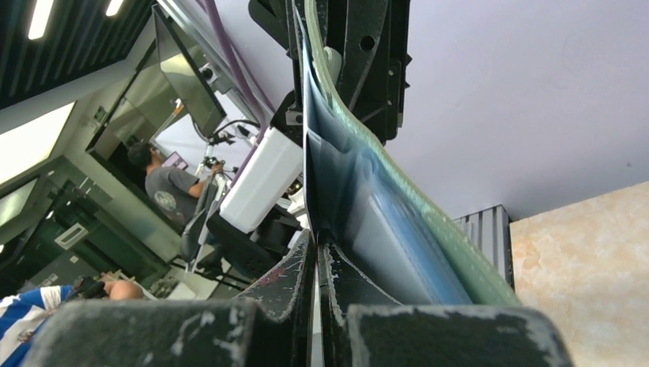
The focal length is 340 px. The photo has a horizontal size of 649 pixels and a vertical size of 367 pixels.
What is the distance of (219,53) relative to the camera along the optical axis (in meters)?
0.695

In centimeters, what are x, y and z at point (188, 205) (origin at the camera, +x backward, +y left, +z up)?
(-274.1, 109.0, -17.8)

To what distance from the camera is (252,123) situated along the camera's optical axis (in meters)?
0.754

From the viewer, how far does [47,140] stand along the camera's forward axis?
420.1cm

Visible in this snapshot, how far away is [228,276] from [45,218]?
124.05 inches

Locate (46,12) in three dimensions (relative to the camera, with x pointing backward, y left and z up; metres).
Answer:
(-2.761, 2.241, 1.381)

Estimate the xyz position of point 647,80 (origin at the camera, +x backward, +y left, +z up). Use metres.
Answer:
(-0.487, -0.467, 0.150)

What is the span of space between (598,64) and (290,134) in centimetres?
48.2

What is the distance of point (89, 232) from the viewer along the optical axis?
4.829m

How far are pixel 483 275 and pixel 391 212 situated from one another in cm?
2.8

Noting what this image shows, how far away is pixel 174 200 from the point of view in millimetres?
2738

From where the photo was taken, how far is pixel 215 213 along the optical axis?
457 mm

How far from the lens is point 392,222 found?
0.309ft

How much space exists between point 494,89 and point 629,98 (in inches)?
7.39

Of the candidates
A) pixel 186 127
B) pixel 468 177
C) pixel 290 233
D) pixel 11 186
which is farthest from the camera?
pixel 11 186

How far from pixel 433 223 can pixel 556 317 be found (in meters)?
0.496

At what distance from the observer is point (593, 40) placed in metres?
0.485

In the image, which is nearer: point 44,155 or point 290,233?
point 290,233

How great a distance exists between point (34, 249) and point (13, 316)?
483.7 centimetres

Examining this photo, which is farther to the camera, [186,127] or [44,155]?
[44,155]

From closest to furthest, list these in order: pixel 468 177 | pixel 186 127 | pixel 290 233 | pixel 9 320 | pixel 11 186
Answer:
1. pixel 290 233
2. pixel 468 177
3. pixel 9 320
4. pixel 186 127
5. pixel 11 186

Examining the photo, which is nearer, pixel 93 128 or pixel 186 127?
pixel 186 127

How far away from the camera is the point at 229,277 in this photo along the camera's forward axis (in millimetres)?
3414
